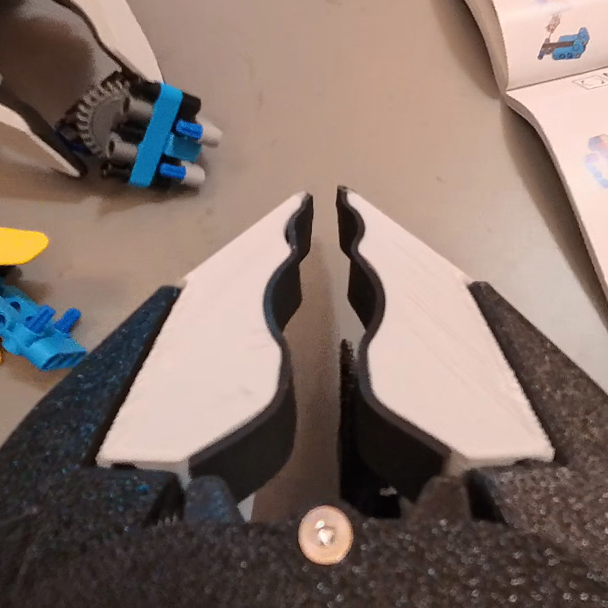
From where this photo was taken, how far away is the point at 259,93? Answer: Depth: 18.9cm.
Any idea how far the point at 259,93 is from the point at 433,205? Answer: Roughly 8.9cm.
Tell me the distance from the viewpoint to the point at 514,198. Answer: 16.9cm or so.
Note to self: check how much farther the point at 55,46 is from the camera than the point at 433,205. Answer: About 3.3cm.
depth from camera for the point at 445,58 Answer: Roughly 18.6cm.
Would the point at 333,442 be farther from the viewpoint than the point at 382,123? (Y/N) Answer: N.
